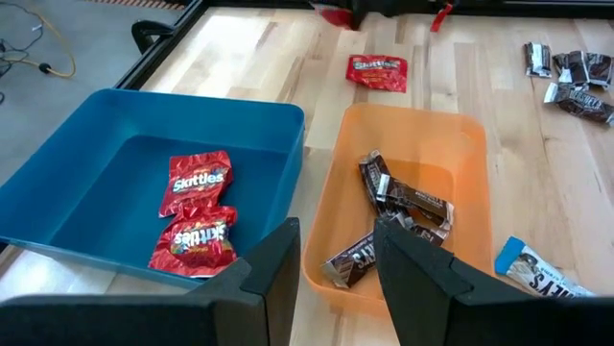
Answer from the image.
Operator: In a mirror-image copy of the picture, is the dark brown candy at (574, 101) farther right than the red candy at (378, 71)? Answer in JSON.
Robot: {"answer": "no"}
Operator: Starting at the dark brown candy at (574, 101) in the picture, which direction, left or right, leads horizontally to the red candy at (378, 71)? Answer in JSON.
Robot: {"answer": "left"}
